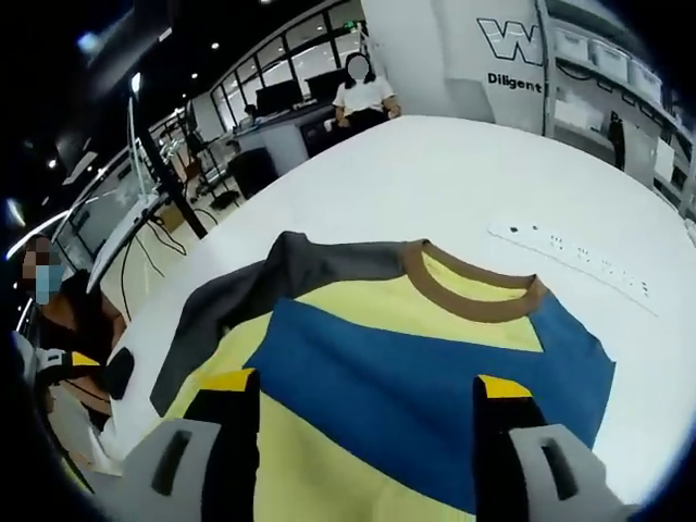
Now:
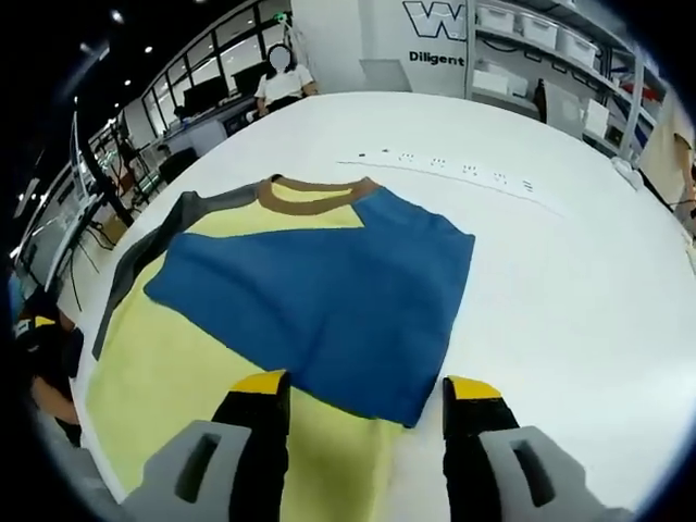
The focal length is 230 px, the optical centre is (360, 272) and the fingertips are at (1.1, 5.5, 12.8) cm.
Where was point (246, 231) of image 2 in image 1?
[403, 329]
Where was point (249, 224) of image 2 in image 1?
[405, 318]
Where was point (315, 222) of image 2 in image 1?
[493, 336]
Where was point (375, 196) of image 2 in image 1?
[547, 305]
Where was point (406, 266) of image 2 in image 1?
[573, 403]
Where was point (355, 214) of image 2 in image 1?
[533, 332]
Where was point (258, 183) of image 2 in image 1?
[398, 245]
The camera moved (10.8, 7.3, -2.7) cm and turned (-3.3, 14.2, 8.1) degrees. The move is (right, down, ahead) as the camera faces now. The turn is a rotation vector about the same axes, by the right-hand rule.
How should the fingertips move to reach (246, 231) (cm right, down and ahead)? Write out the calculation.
In image 1: (403, 329)
Lens distortion: too large to triangulate
Depth by eye ≈ 20.5 cm
Right of the camera ≈ -11.3 cm
Down from the camera ≈ -4.1 cm
From the fingertips = (right, down, depth) - fingertips = (-11.3, -4.1, 20.5) - (1.1, 5.5, 12.8) = (-12.4, -9.6, 7.7) cm
Between the fingers? no
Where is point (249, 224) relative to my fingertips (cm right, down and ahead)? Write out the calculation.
In image 1: (405, 318)
Lens distortion: too large to triangulate
Depth by eye ≈ 21.1 cm
Right of the camera ≈ -11.3 cm
Down from the camera ≈ -4.9 cm
From the fingertips = (right, down, depth) - fingertips = (-11.3, -4.9, 21.1) - (1.1, 5.5, 12.8) = (-12.4, -10.4, 8.3) cm
Between the fingers? no
